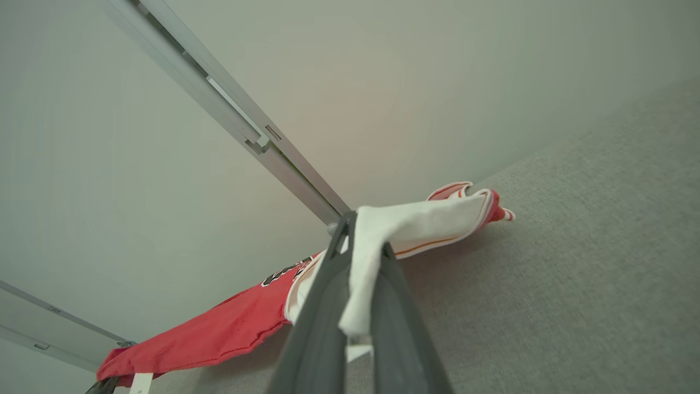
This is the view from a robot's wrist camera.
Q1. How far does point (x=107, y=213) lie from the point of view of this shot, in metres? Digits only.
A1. 0.631

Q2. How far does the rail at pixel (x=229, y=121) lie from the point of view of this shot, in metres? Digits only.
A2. 0.511

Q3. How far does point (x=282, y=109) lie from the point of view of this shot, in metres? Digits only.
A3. 0.500

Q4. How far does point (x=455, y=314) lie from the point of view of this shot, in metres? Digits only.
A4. 0.189

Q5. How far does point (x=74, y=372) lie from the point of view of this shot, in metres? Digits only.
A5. 0.853

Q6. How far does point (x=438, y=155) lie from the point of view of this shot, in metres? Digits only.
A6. 0.560

